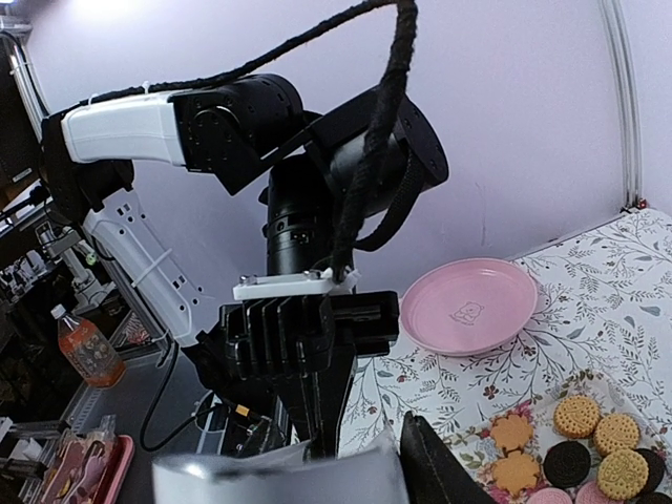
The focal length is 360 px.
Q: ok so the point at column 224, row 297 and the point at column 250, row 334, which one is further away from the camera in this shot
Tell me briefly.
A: The point at column 224, row 297, by depth.
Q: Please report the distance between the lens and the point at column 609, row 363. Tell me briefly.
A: Close to 0.311 metres.
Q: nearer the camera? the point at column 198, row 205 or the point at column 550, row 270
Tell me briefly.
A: That's the point at column 550, row 270.
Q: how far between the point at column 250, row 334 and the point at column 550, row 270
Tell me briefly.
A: Best guess: 0.520 metres.
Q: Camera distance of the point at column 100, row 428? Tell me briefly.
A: Around 0.453 metres.
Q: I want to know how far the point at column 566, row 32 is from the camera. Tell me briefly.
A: I'd estimate 0.441 metres.
